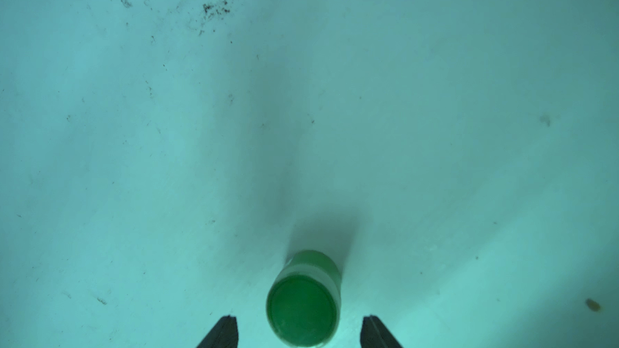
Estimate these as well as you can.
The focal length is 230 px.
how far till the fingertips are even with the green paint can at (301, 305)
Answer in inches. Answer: 0.3 inches
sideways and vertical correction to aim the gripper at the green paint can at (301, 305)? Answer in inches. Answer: 0.1 inches to the right, 0.1 inches up
